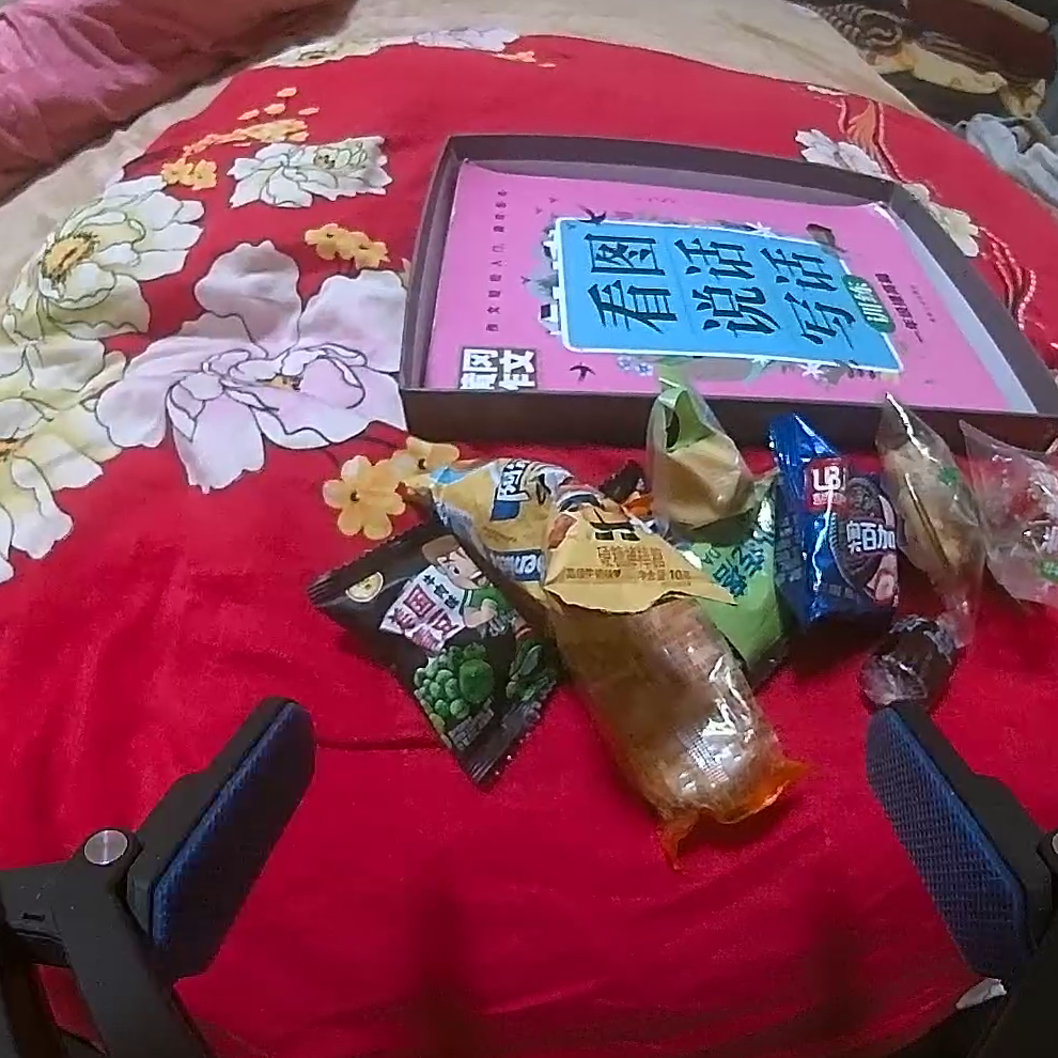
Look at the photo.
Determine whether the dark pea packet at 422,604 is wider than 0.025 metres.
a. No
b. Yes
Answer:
b. Yes
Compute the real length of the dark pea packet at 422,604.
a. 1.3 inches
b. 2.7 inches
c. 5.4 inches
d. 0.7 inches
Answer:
b. 2.7 inches
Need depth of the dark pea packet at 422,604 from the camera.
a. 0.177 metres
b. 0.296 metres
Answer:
a. 0.177 metres
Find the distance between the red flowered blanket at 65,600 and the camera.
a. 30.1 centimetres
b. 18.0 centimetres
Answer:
b. 18.0 centimetres
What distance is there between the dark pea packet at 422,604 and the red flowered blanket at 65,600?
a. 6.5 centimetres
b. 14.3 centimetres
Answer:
b. 14.3 centimetres
